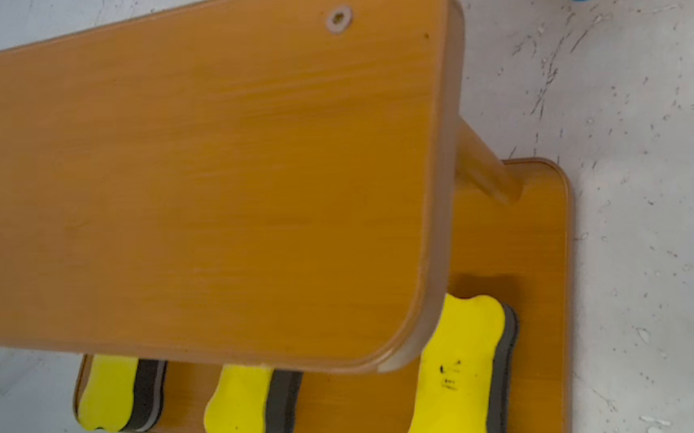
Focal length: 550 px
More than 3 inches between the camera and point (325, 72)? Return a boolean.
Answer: True
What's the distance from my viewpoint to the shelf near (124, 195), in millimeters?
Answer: It's roughly 172 millimeters from the lens.
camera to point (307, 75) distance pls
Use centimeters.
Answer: Depth: 14.5 centimeters.
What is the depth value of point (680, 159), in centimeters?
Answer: Roughly 21.7 centimeters.
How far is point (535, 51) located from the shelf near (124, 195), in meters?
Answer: That's roughly 0.202 meters.
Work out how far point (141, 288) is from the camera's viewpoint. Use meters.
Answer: 0.158 meters.
